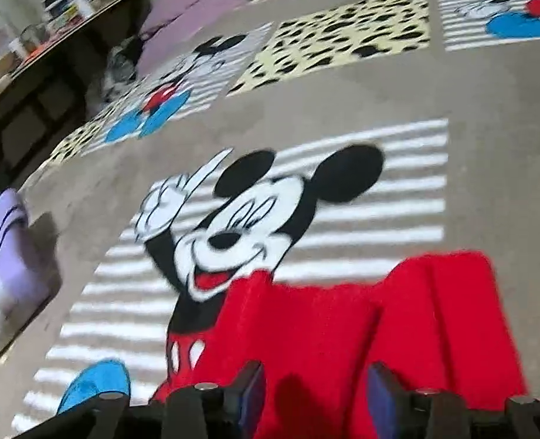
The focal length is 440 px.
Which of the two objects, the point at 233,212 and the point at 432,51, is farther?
the point at 432,51

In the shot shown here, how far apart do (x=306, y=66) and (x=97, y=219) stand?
307 mm

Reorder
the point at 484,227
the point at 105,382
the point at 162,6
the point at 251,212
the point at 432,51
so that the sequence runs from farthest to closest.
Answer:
the point at 162,6
the point at 432,51
the point at 251,212
the point at 105,382
the point at 484,227

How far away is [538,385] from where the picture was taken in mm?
147

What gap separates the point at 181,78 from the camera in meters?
0.74

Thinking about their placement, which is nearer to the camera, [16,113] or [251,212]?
[251,212]

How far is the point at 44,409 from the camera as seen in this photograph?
0.27 meters

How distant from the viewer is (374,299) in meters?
0.20

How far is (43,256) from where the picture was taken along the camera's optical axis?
1.512ft

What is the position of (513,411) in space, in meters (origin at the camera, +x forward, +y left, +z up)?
(0.073, -0.050, -0.039)

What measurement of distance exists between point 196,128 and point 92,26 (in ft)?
5.17

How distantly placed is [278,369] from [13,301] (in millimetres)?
301

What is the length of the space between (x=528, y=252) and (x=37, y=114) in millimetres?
2069

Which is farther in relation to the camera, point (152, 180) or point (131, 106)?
point (131, 106)

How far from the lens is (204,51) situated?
2.706ft

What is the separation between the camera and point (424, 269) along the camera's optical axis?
0.19m

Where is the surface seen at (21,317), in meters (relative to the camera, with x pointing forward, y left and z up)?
(0.363, 0.241, -0.086)

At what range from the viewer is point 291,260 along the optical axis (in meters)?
0.27

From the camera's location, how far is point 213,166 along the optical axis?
0.42m

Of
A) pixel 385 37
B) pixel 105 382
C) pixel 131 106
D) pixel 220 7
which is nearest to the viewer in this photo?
pixel 105 382

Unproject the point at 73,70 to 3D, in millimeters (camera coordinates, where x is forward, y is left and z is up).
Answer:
(1907, 970, 743)

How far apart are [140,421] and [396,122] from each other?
30.7cm

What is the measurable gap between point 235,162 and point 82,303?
189 mm
